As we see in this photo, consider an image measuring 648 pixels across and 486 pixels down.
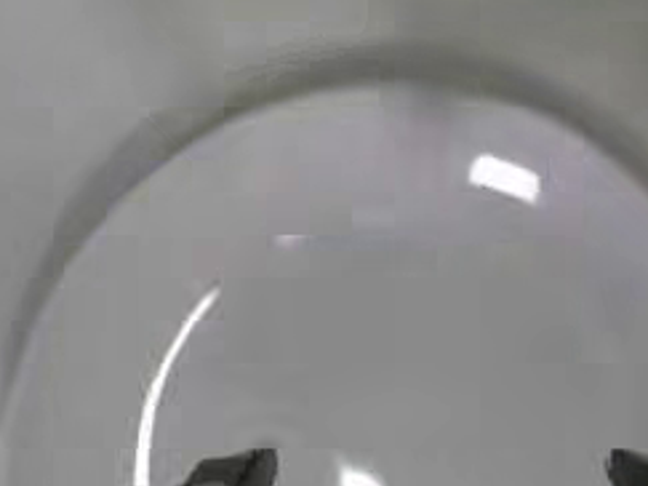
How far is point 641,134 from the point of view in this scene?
1.288ft

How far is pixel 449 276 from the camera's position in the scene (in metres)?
0.38

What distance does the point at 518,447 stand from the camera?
0.38 metres

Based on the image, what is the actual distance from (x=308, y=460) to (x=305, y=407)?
2.3 centimetres

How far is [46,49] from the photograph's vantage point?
368 millimetres

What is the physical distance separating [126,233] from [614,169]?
0.667 ft

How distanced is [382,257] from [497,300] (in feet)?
0.18

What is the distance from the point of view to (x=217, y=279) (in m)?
0.37

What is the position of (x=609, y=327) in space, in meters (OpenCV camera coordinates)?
(0.128, 0.038, 0.381)

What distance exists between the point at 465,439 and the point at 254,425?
0.09 m

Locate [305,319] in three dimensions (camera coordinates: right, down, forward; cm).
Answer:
(-0.7, 3.2, 37.3)

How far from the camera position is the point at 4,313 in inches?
14.39

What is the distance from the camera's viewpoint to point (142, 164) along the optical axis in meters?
0.37

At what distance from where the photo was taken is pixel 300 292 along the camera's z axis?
372 mm

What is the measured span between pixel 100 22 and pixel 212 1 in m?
0.05

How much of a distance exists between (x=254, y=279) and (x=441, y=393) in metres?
0.10

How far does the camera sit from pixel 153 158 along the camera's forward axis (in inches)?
14.62

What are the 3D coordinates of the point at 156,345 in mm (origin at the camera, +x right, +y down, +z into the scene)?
(-67, 42, 363)
